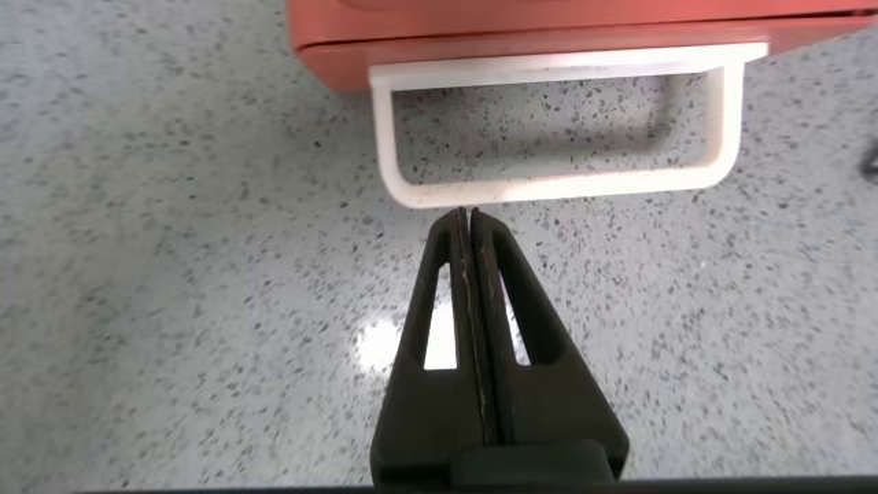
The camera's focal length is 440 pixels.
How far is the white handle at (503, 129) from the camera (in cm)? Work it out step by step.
Real size ≈ 14.7 cm
Opposite edges: (376, 138), (740, 115)
Apparent size = √((740 − 376)² + (138 − 115)²) = 365 px
Depth = focal length × real size / apparent size = 440 × 14.7 / 365 = 17.7 cm
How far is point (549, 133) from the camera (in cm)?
21.9
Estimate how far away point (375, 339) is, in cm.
23.0
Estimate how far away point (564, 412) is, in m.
0.072
